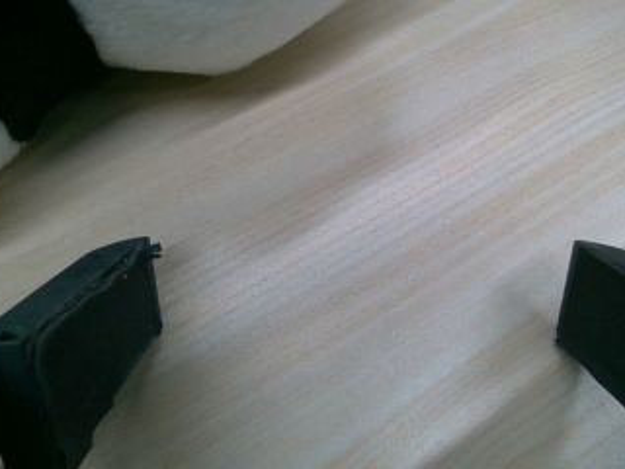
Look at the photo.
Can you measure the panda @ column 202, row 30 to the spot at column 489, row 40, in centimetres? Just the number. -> 9.8
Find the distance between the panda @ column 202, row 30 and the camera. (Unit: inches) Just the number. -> 4.0
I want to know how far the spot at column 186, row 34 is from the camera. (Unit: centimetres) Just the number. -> 10.1
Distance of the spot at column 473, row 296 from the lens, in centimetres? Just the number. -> 10.5
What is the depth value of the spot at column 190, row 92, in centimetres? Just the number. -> 13.2
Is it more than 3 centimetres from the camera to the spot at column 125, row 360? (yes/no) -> Yes
